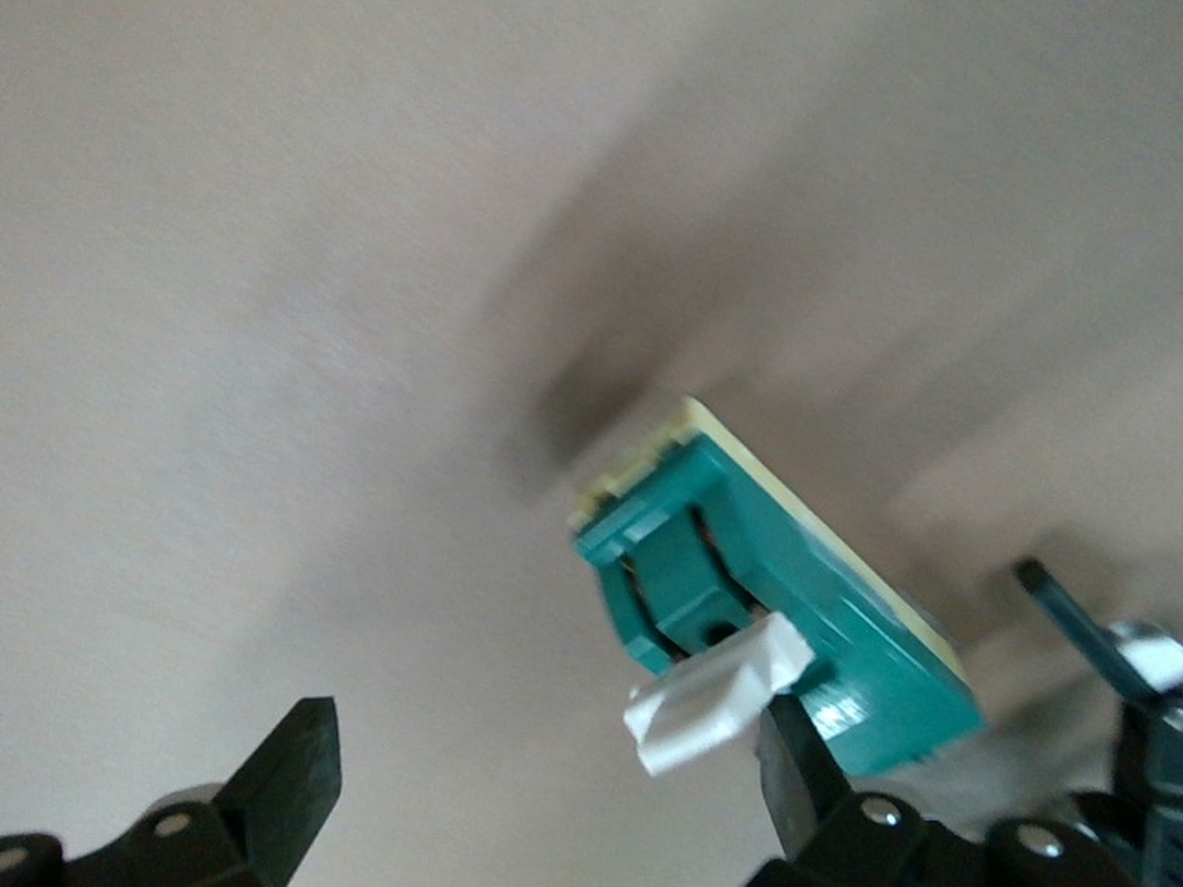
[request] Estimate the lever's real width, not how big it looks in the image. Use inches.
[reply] 0.7 inches
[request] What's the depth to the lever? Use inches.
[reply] 5.6 inches
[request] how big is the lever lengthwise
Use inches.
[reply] 1.6 inches
